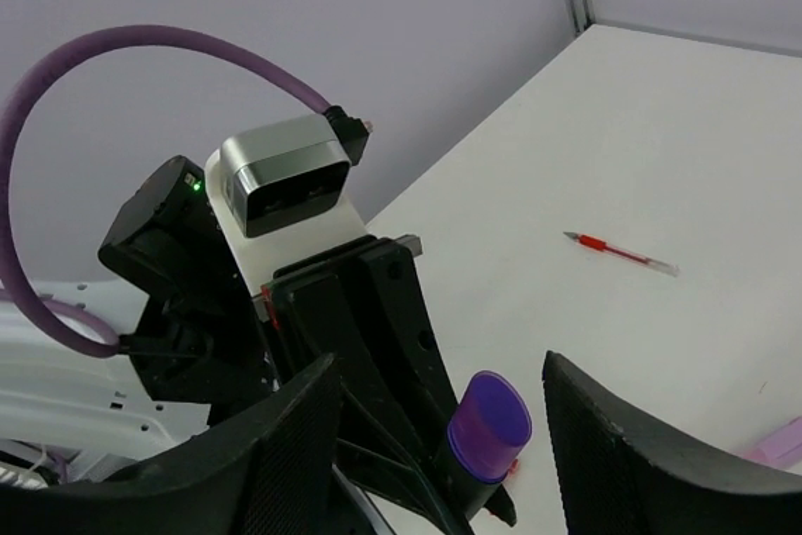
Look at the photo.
Quick one: is the stubby purple pen cap located at (488,430) under 0.4 in wide?
no
Work out how far the stubby purple pen cap located at (488,430) is from the camera's viewpoint. Measure in inches.
Depth: 6.6 in.
Nearer to camera: the pale pink marker, or the red pen?
The pale pink marker is nearer the lens.
